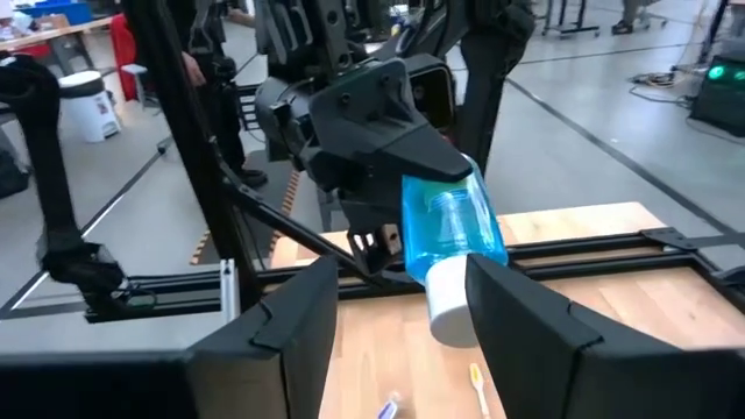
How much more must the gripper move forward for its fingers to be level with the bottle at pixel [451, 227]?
approx. 0.029 m
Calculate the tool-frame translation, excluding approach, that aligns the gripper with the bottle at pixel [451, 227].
right: 0.018 m / up: 0.001 m
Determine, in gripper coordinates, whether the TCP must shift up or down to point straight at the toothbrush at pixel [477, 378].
down
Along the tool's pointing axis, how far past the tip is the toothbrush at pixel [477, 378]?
approx. 0.279 m
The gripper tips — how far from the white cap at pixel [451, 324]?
approx. 0.020 m
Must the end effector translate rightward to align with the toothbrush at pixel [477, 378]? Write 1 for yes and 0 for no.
1
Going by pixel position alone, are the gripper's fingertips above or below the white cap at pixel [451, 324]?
above
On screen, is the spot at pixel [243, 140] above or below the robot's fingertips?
above
